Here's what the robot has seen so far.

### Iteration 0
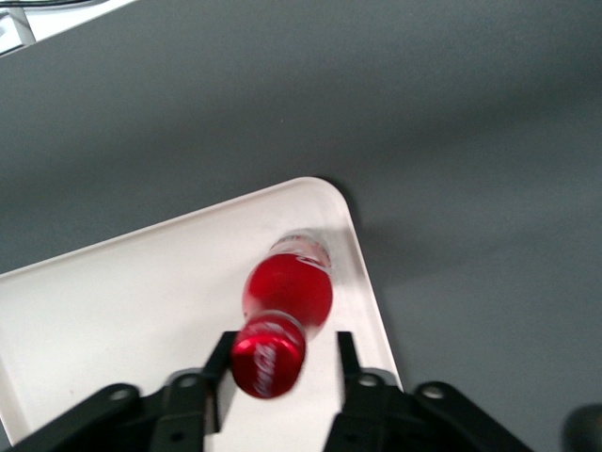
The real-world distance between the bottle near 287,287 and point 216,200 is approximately 171 millimetres.
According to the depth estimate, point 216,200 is 315 millimetres from the camera.

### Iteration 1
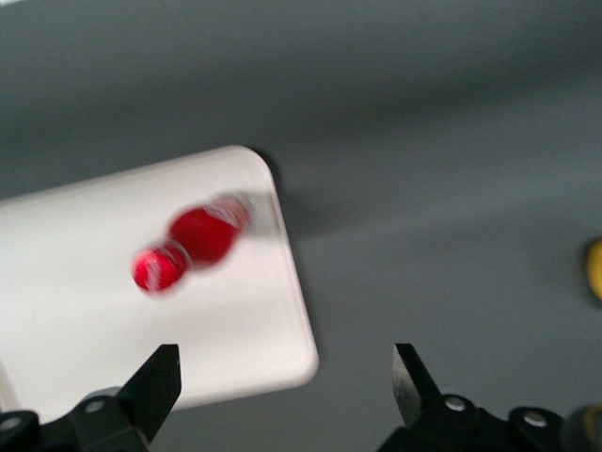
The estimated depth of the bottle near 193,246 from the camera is 242 millimetres.
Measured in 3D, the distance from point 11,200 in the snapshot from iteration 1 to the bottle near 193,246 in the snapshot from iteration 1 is 281 millimetres.
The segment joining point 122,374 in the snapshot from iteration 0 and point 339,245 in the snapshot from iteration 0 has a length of 242 millimetres.
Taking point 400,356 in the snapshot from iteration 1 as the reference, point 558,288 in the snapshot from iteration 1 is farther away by 267 millimetres.
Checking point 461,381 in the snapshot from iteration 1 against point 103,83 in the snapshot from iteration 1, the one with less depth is point 103,83 in the snapshot from iteration 1.
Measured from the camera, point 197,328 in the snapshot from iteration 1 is 409 millimetres away.
